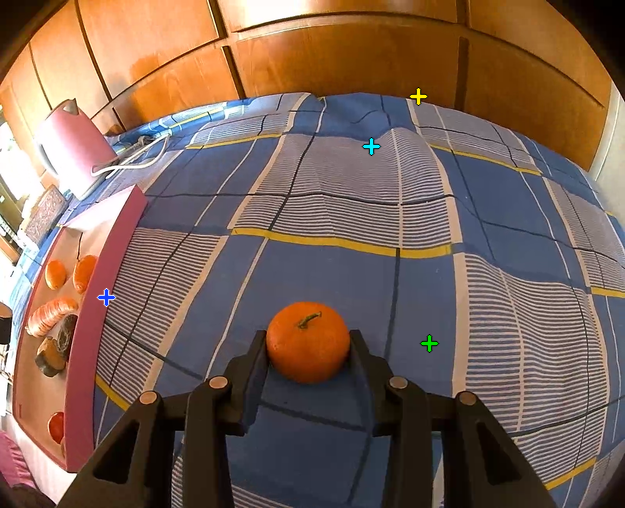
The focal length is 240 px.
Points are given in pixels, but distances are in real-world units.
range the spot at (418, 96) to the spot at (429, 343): 39.1 centimetres
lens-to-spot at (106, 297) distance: 15.8 centimetres
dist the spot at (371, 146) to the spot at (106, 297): 30.0 centimetres
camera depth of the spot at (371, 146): 22.4 centimetres
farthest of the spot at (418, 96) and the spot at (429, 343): The spot at (418, 96)
